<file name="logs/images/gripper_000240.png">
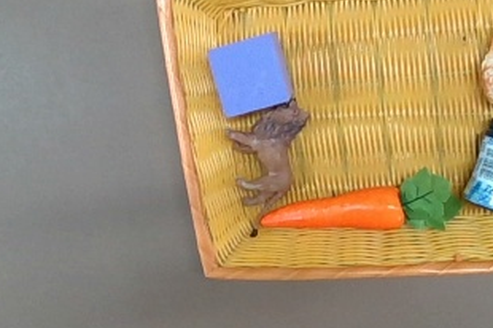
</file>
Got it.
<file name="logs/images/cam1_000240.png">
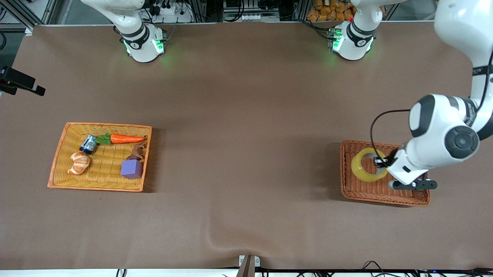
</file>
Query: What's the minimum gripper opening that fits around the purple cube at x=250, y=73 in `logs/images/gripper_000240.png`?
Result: 6.5 cm
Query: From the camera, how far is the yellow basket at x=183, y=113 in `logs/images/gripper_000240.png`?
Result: 55.3 cm
